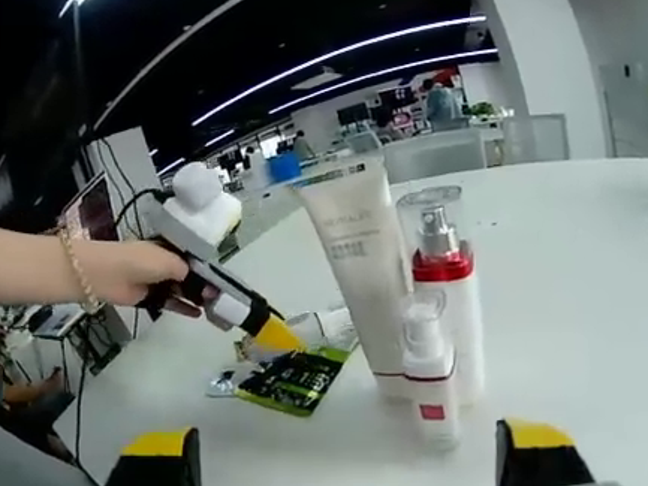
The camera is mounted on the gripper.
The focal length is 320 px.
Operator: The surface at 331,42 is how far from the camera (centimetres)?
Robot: About 393.3 cm
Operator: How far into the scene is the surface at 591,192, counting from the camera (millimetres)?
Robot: About 506 mm
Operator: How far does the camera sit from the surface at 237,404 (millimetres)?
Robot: About 298 mm
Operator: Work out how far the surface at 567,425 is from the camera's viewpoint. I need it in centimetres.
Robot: About 14.2 cm
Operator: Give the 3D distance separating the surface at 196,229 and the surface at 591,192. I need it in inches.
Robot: About 29.5 in
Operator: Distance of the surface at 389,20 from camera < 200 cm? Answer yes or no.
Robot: No
